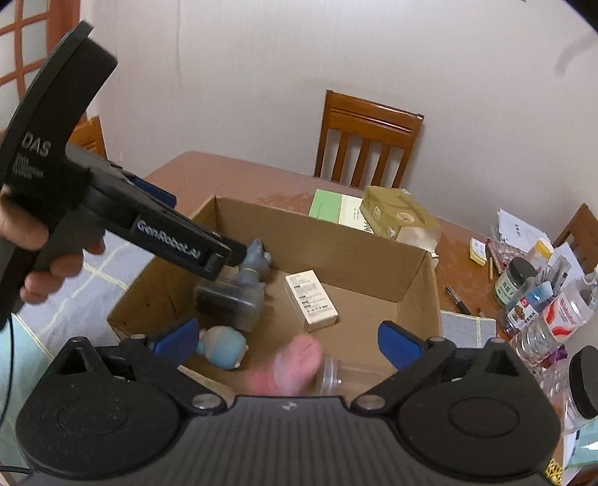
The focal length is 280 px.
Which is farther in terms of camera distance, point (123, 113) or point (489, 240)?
point (123, 113)

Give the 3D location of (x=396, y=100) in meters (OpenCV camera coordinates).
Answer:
(0.404, -0.600, 0.888)

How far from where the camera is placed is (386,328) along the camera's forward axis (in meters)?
0.122

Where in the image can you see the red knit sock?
(295, 362)

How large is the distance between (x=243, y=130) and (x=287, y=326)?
1101 mm

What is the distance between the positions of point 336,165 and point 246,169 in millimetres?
559

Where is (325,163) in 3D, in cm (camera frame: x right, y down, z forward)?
(14.6, -39.1, 111.7)

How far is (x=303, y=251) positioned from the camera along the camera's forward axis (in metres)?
0.367

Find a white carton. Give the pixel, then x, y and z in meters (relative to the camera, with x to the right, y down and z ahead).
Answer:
(310, 303), at (0.025, 0.057, 0.342)

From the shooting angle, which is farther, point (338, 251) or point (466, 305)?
point (466, 305)

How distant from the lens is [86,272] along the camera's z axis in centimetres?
35.7

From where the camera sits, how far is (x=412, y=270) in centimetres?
33.3

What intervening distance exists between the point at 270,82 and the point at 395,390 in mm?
1216

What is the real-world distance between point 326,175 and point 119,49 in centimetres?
140.8

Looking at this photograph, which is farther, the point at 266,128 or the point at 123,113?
the point at 123,113

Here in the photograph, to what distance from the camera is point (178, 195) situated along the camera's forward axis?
0.534 meters

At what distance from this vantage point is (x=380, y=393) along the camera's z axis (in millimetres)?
60

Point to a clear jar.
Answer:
[348,377]

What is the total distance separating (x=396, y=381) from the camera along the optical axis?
0.065 m

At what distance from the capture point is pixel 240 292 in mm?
314

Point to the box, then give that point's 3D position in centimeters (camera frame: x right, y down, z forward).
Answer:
[422, 284], at (15.7, 3.2, 30.4)
